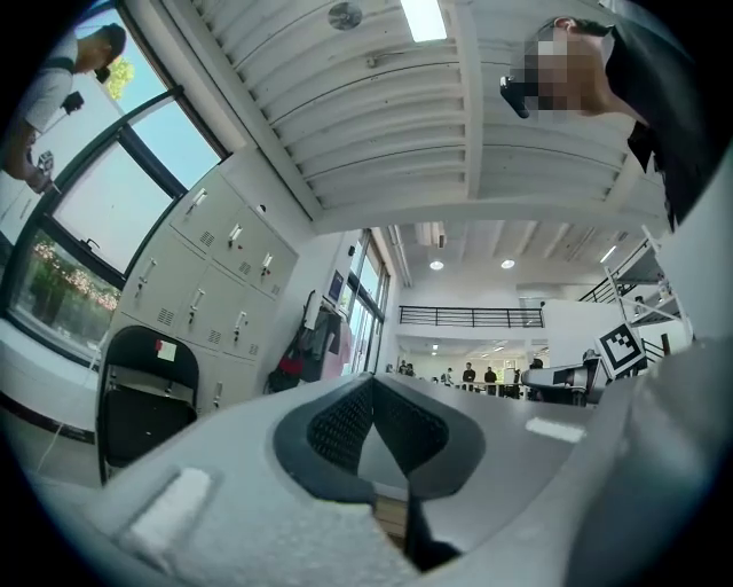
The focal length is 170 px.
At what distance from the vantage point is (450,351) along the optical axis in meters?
6.570

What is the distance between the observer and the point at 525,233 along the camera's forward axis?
515.2cm

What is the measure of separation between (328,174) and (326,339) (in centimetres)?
192.1

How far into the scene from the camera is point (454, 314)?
6661mm

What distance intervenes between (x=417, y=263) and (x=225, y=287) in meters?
7.185

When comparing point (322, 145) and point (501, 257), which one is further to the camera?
point (501, 257)

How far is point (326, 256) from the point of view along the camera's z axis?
2.558m

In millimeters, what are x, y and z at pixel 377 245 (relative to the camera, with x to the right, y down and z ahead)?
(263, -1436, 5733)

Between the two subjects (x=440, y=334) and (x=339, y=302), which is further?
(x=440, y=334)

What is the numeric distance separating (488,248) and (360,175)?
6957 mm

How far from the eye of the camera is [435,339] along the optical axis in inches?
267.71

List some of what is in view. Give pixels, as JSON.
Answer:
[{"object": "dark chair", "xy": [143, 394]}]

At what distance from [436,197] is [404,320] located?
6.199m

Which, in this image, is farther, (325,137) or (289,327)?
(289,327)

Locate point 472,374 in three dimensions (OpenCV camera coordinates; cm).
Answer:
(358.3, 300.1, 516.0)

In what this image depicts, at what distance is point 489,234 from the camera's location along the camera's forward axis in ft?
18.877

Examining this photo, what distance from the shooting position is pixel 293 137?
136.2 centimetres

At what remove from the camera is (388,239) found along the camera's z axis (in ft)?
18.527
